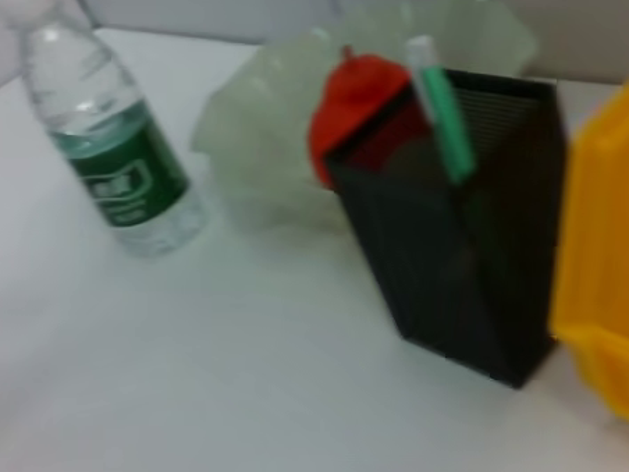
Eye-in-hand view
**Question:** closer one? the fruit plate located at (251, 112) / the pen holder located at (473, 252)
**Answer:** The pen holder, I think.

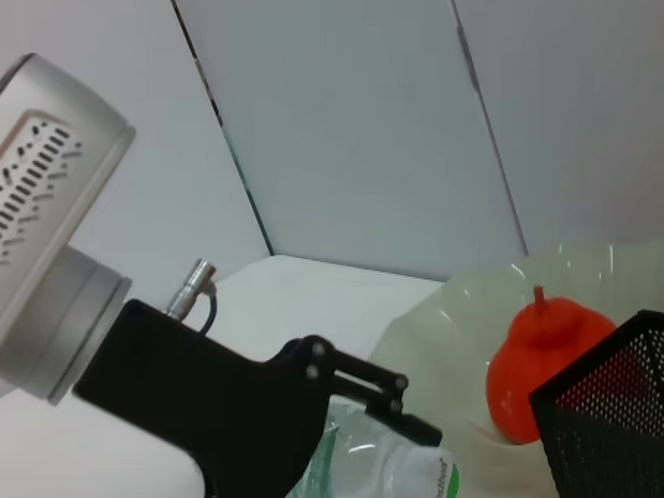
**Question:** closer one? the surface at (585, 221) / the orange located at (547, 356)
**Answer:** The orange located at (547, 356), I think.

